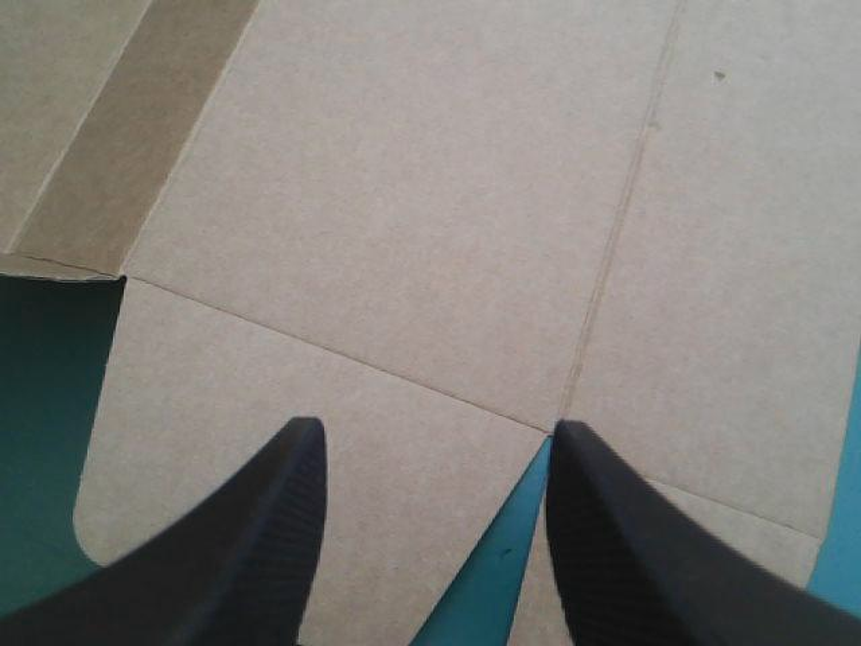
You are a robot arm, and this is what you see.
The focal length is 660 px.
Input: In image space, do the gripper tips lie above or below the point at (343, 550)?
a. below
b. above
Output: b.
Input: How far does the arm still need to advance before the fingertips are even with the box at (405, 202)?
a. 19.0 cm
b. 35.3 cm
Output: a.
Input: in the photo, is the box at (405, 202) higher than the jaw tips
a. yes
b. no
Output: a.
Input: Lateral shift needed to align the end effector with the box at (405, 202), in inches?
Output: 0.5 in to the left.
